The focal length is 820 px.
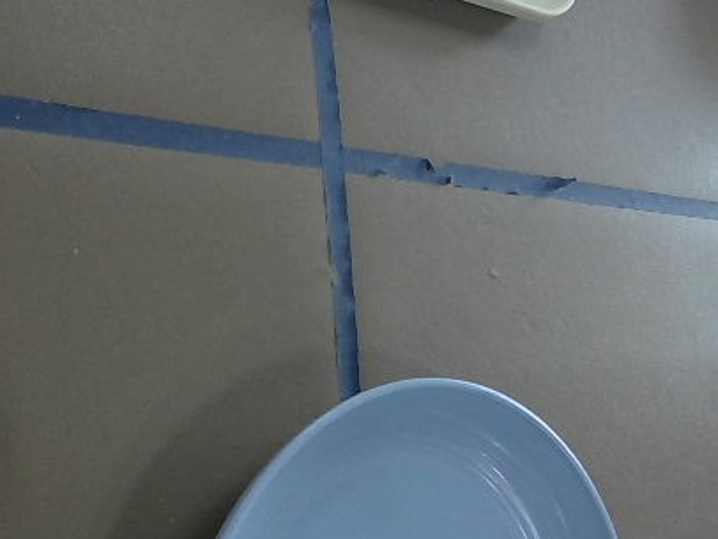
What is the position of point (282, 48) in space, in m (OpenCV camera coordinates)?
(-0.028, -0.080, 0.297)

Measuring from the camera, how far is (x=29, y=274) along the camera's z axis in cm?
22.6

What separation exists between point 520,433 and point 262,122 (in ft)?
0.486

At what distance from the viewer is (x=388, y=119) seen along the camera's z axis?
1.064ft

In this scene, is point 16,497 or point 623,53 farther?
point 623,53

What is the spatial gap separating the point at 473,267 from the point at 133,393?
0.156m

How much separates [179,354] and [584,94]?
25.3 centimetres

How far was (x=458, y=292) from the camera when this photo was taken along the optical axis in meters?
0.332

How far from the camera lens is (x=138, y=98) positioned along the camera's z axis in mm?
257

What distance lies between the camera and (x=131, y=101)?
25.5 cm

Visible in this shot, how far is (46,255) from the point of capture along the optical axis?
0.230 m

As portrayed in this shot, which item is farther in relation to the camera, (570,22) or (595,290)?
(570,22)

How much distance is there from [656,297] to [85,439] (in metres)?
0.295

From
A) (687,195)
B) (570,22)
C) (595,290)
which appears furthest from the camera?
(687,195)

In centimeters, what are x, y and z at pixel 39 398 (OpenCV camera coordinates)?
(-8.9, 3.6, 22.2)

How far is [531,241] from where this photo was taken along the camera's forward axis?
36.5 cm

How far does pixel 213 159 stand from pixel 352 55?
8.0 cm

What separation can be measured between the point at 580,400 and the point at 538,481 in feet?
0.199

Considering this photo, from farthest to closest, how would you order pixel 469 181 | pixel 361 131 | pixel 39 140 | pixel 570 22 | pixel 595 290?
pixel 570 22 > pixel 595 290 > pixel 469 181 > pixel 361 131 > pixel 39 140

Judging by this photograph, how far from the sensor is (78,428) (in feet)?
0.745

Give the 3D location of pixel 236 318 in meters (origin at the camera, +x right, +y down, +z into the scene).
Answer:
(-0.040, 0.016, 0.266)

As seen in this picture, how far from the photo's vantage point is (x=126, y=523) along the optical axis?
231mm

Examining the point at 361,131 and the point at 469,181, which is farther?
the point at 469,181
